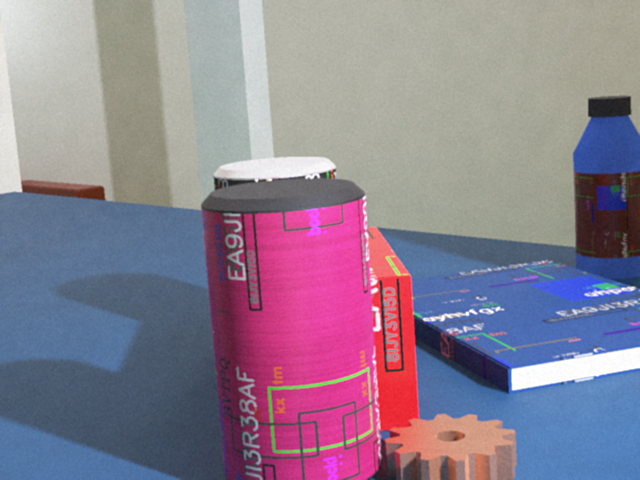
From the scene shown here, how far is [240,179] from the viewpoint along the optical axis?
0.613 m

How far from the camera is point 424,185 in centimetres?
318.0

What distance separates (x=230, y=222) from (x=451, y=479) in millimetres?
134

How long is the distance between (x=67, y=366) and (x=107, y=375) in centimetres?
3.8

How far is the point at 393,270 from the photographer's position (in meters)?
0.491

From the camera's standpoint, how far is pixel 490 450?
0.421m

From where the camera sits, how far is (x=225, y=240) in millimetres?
405

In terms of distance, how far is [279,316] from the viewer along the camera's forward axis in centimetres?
40.2

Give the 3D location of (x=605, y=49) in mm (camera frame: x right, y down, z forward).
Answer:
(903, -602, 3352)

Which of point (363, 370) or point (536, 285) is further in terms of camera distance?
point (536, 285)

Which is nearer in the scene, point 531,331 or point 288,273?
point 288,273

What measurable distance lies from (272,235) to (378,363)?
0.115 metres

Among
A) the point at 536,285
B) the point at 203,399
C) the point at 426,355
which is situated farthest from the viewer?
the point at 536,285

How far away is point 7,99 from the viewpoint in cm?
156.4

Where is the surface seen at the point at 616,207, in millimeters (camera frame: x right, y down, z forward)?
(210, -23, 750)

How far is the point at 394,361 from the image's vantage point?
0.485 metres

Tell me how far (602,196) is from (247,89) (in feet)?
3.695

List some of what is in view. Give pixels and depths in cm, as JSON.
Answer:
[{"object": "book", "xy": [530, 324], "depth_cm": 60.4}, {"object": "can", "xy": [293, 329], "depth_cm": 40.2}]
